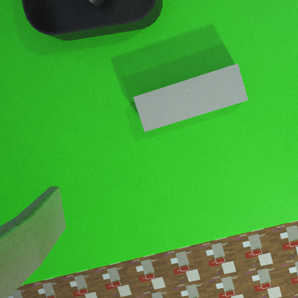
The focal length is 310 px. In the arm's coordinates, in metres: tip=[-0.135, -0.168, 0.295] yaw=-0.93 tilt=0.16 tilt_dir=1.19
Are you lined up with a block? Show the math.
Block: pixel (191, 97)
Spot straight below the gripper: (203, 131)
Offset right in the image ≈ -0.013 m
Offset up in the image ≈ 0.045 m
Image right, in the arm's axes = (cos(yaw), sin(yaw)) = (cos(-0.93), sin(-0.93)) = (0.598, -0.802)
Image up, in the arm's axes = (-sin(yaw), cos(yaw)) = (0.802, 0.598)
Move = offset right × image right + offset up × image up = -0.013 × (0.598, -0.802) + 0.045 × (0.802, 0.598) = (0.028, 0.037) m
New position = tip + move = (-0.135, -0.168) + (0.028, 0.037) = (-0.107, -0.131) m
Length of the move = √(0.028² + 0.037²) = 0.046 m
Lined up (within 0.02 m)? 0.046 ≥ 0.02, so no
